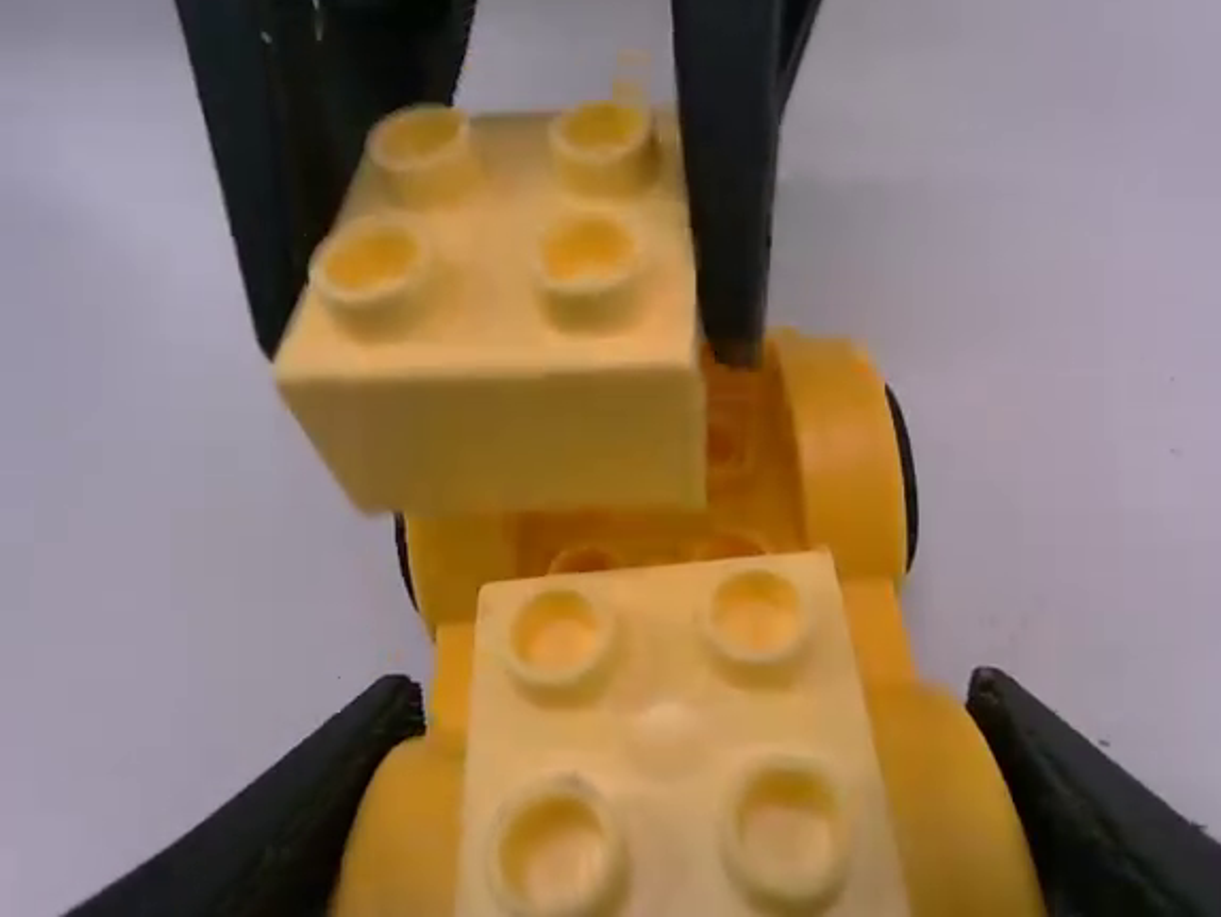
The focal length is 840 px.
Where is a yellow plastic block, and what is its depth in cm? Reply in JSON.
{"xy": [673, 747], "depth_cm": 6.5}
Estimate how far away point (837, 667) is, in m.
0.07
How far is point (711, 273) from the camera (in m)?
0.07
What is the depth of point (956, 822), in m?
0.07
